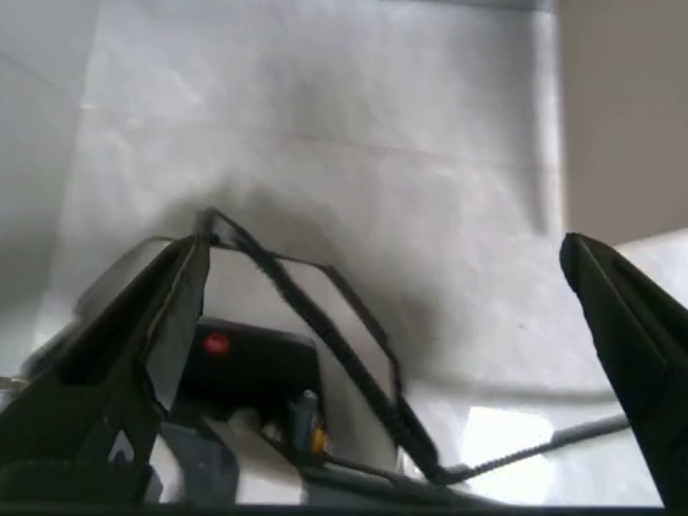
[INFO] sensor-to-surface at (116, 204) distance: 924 mm
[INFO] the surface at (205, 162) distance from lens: 892 mm
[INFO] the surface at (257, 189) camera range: 873 mm
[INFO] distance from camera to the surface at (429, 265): 800 mm
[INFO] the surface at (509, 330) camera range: 765 mm
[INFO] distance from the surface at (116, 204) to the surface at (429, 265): 617 mm
